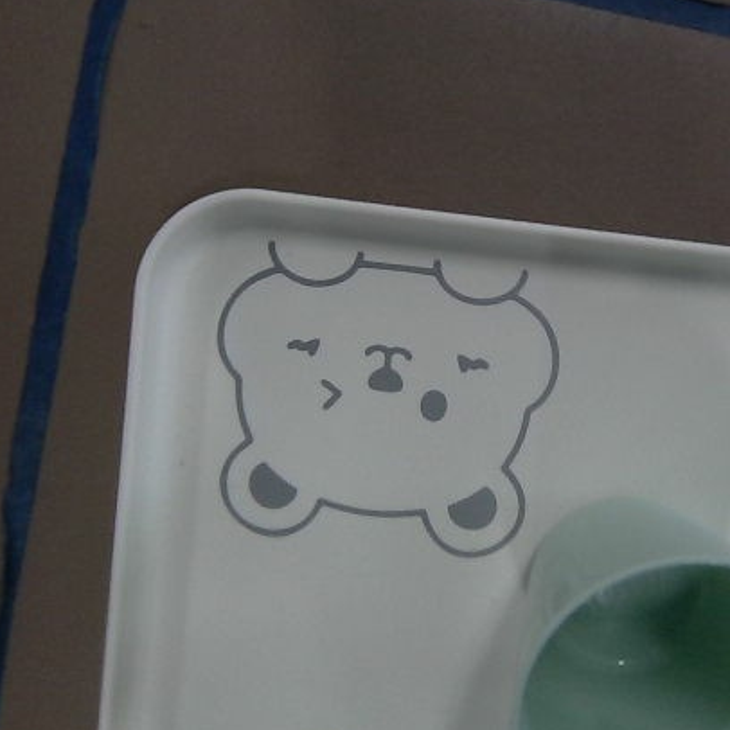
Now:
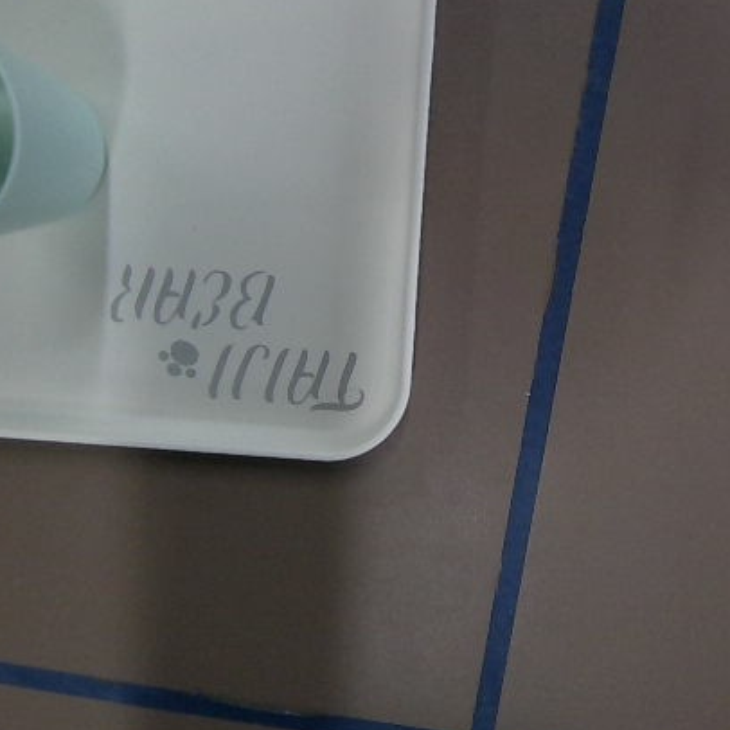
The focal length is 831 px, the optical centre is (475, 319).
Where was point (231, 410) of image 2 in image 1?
out of view
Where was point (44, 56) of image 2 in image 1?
[636, 464]
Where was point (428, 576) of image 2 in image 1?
out of view
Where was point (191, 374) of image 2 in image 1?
out of view
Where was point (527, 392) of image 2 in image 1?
out of view
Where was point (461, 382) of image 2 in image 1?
out of view
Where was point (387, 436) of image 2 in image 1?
out of view
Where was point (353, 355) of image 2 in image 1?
out of view
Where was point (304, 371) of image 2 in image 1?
out of view
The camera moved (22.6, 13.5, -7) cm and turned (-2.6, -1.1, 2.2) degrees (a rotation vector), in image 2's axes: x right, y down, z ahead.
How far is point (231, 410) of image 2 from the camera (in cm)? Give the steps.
Same point in image 1: out of view, so can't triangulate
Estimated depth: about 34.1 cm
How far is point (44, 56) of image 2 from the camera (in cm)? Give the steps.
Same point in image 1: (636, 464)
Lens distortion: small
Corrected for the turn = (636, 464) rotated by (2.6, 1.1, -2.2) degrees = (656, 419)
Shift in x = 656 - 44 = 612 px
Pixels from centre = 656 - 475 = 181 px
Depth = (focal length * move right - pixels from centre * move ahead) / shift = (831 * 22.6 - 181 * (-7)) / 612 = (18780.6 - (-1267)) / 612 = 20047.6 / 612 = 32.8 cm
